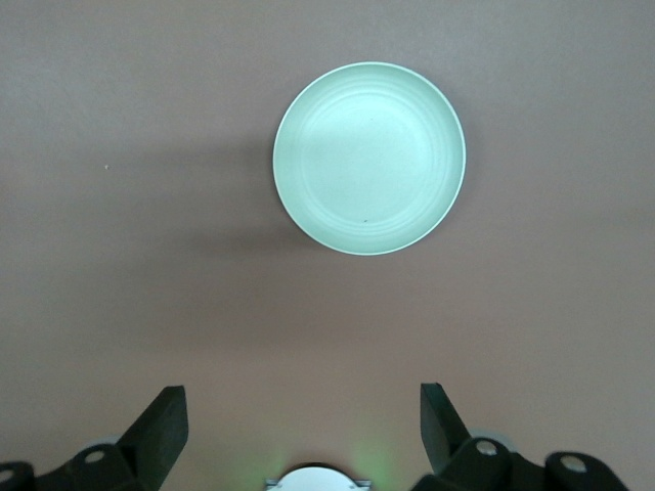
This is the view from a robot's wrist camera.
For the pale green plate, the width is 23 centimetres.
The estimated depth of the pale green plate from the camera is 48 centimetres.
